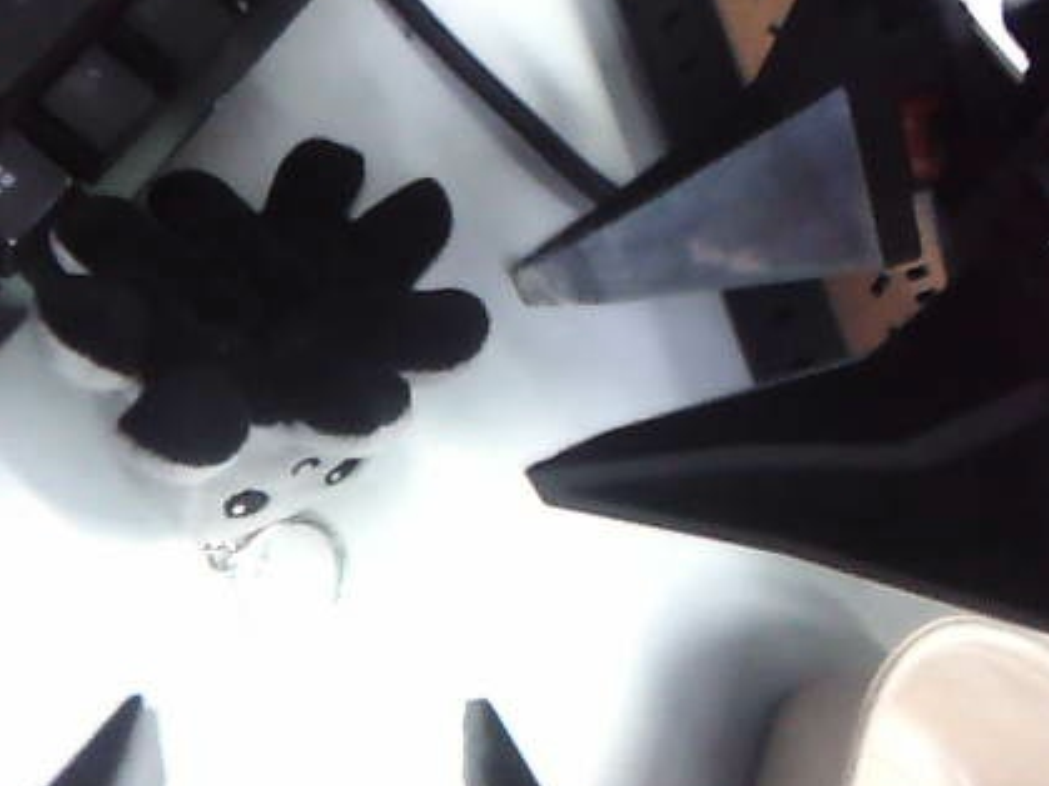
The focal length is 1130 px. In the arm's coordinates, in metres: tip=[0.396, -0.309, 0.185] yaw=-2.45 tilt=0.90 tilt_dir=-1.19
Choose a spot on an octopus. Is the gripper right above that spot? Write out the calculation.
Octopus: at (251, 314)
Going straight down, the gripper lands at: (94, 677)
Error right in the image ~ 0.015 m
Error up in the image ~ 0.063 m
Image right, in the arm's axes = (cos(yaw), sin(yaw)) = (cos(-2.45), sin(-2.45)) = (-0.770, -0.638)
Image up, in the arm's axes = (-sin(yaw), cos(yaw)) = (0.638, -0.770)
Move = error right * image right + error up * image up = 0.015 * (-0.770, -0.638) + 0.063 * (0.638, -0.770) = (0.029, -0.058) m
Goal = tip + move = (0.396, -0.309) + (0.029, -0.058) = (0.425, -0.367) m
Distance to move = sqrt(0.029**2 + (-0.058)**2) = 0.065 m
Lined up (within 0.02 m)? 0.065 >= 0.02, so no
